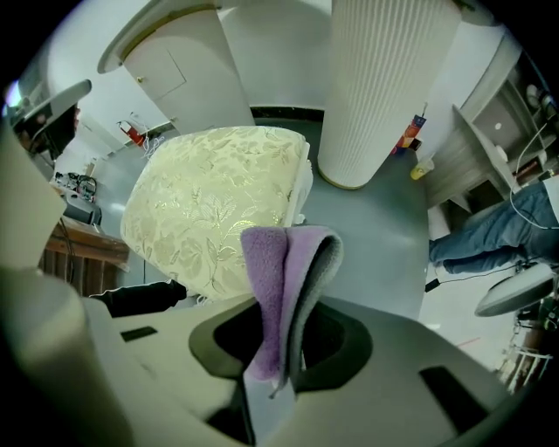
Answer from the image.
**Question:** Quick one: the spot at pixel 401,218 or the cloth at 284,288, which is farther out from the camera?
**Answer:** The spot at pixel 401,218 is further away.

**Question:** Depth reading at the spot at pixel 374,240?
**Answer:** Maybe 506 millimetres.

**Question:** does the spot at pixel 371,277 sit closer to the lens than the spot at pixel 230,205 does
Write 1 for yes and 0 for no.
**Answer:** 0

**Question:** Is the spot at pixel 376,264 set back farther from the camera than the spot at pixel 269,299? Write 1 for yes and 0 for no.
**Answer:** 1

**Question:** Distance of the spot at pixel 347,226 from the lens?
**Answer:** Looks like 540 millimetres.

